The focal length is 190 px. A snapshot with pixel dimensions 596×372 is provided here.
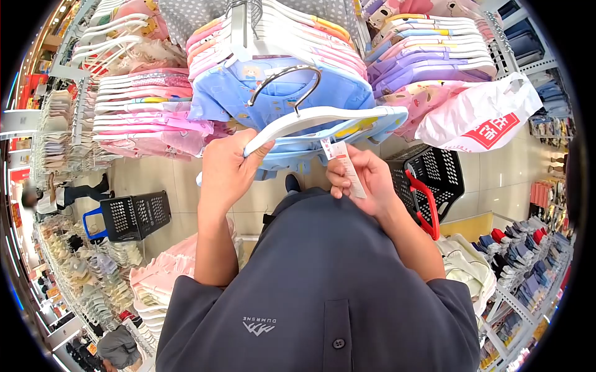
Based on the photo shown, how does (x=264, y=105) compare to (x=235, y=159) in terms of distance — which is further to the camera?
(x=264, y=105)

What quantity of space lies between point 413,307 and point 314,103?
461 millimetres

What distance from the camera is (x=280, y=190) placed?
1359mm

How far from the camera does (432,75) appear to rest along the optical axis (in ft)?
0.944

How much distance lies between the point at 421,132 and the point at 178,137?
70.9 cm

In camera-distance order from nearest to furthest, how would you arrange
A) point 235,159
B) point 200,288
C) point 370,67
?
1. point 235,159
2. point 200,288
3. point 370,67

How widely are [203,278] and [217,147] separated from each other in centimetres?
23.1

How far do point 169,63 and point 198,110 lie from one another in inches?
10.59

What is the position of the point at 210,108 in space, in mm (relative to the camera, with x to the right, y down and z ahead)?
(-237, -230, 507)

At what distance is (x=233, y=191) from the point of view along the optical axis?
0.762ft

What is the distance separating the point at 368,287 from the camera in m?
0.182

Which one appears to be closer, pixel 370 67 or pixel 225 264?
pixel 225 264

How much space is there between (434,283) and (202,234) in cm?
42.2

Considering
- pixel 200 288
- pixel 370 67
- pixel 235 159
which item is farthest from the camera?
pixel 370 67

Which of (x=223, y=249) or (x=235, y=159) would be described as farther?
(x=223, y=249)

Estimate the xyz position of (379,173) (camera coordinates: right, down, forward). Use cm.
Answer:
(13.6, -1.6, 26.7)

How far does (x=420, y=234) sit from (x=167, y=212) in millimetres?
1801

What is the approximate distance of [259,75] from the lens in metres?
0.354

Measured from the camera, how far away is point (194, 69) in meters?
0.352

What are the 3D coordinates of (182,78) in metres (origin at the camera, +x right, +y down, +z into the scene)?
(-0.336, -0.333, 0.462)

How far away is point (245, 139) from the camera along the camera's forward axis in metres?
0.232

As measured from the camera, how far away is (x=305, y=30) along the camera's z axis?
292 millimetres

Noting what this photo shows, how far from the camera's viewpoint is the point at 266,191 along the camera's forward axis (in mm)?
1391
